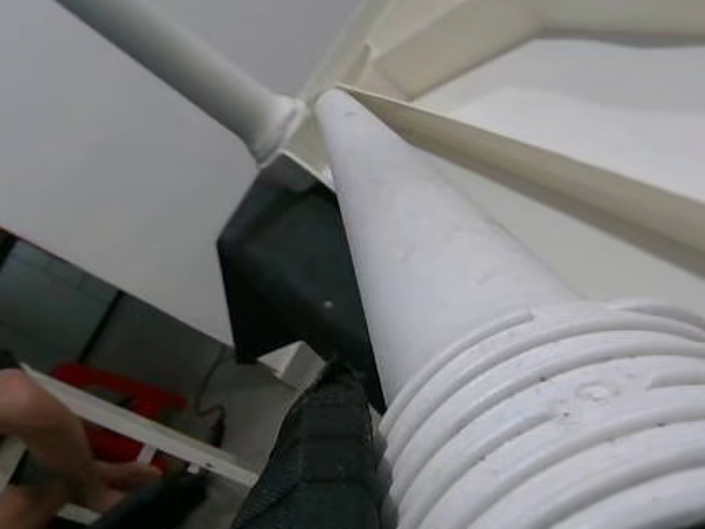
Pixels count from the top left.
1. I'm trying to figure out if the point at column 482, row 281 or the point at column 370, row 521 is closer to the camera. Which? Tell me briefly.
Closer: the point at column 370, row 521
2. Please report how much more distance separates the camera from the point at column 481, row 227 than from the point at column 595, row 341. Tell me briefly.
By about 5.2 cm.
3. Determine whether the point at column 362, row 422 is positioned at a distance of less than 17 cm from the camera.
Yes.
